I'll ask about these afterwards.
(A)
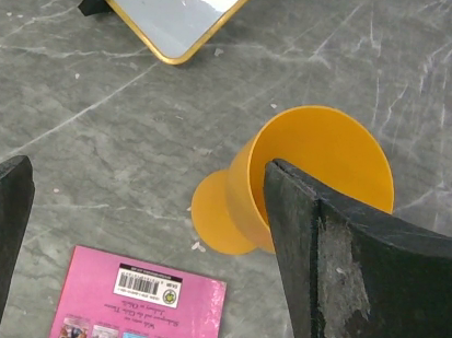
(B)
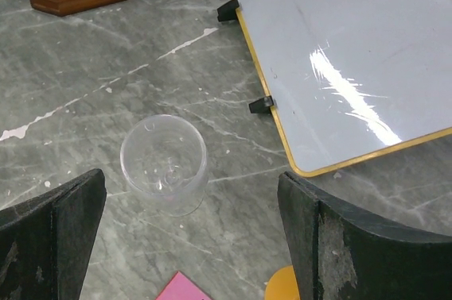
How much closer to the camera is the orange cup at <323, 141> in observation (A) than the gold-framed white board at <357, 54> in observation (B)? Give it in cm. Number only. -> 8.6
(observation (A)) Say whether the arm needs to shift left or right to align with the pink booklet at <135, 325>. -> left
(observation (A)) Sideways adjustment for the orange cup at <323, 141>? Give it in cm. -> 9.8 right
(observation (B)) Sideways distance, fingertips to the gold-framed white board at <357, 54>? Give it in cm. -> 17.2 right
